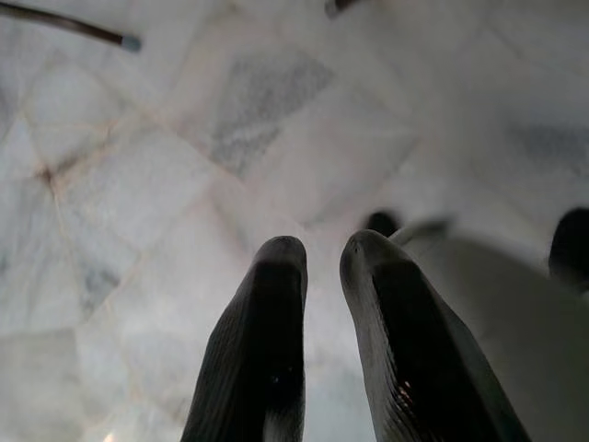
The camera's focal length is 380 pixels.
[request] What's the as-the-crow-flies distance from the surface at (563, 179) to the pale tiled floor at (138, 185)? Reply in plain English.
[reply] I get 74.3 centimeters.
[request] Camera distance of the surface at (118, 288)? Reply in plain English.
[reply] I'd say 74.6 centimeters.
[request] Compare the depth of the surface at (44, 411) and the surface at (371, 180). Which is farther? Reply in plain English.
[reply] I think the surface at (44, 411).
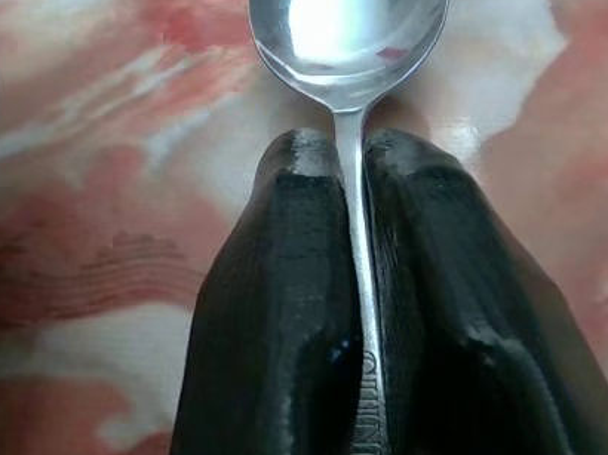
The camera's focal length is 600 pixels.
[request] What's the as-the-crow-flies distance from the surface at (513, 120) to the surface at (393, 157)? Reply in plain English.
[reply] I get 2.9 centimeters.
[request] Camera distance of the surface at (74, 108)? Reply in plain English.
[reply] I'd say 13.1 centimeters.
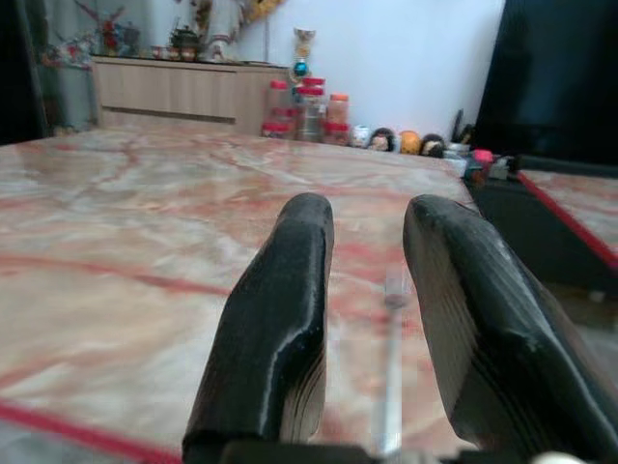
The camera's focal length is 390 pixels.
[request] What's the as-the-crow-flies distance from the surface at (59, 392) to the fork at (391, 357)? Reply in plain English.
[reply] I get 20.2 centimeters.
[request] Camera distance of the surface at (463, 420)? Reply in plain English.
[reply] I'd say 6.9 centimeters.
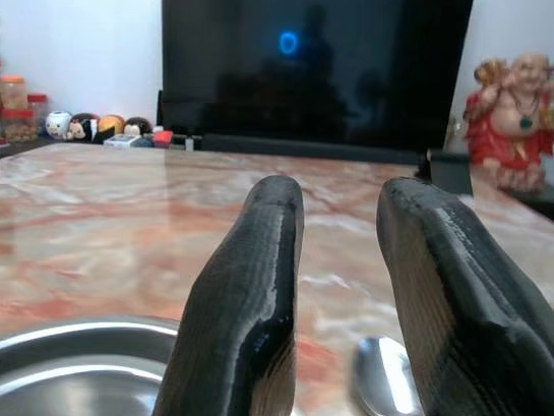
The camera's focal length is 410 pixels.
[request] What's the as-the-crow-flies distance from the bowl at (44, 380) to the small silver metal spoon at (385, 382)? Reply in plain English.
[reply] I get 17.3 centimeters.
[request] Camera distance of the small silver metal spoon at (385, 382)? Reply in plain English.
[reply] I'd say 23.4 centimeters.
